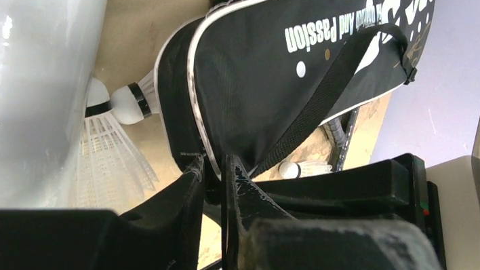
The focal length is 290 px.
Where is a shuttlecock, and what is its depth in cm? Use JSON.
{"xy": [134, 98], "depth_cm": 20.0}
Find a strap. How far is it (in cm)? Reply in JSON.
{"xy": [333, 83], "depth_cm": 24.6}
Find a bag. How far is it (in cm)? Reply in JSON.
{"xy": [293, 54], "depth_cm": 20.6}
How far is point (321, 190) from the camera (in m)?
0.157
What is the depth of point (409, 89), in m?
0.712
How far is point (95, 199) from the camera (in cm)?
21.5
